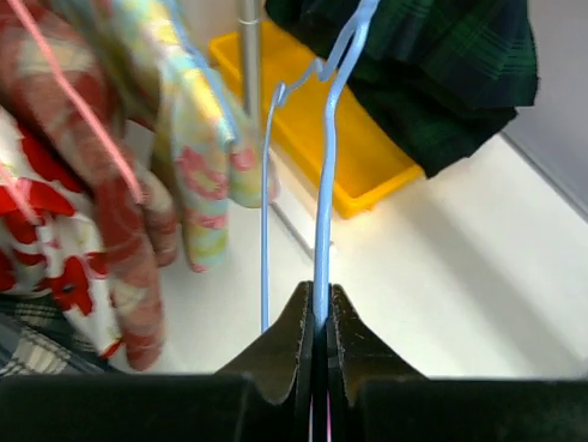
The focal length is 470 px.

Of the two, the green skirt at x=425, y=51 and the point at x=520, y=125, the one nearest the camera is the green skirt at x=425, y=51.
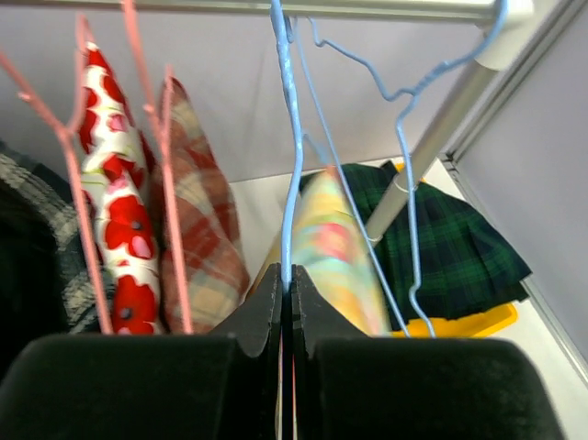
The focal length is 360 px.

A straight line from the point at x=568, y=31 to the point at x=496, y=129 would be 218 mm long.
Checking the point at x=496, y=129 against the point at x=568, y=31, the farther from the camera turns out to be the point at x=496, y=129.
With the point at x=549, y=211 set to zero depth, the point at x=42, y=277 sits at -369 mm.
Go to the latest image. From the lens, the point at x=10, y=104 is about 449 mm away.
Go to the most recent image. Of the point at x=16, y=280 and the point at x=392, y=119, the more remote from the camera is the point at x=392, y=119.
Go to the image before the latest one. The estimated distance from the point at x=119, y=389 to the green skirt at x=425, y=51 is 531 mm.
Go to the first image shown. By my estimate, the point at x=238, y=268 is 611 mm from the camera.
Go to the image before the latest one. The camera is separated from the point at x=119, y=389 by 35 mm.
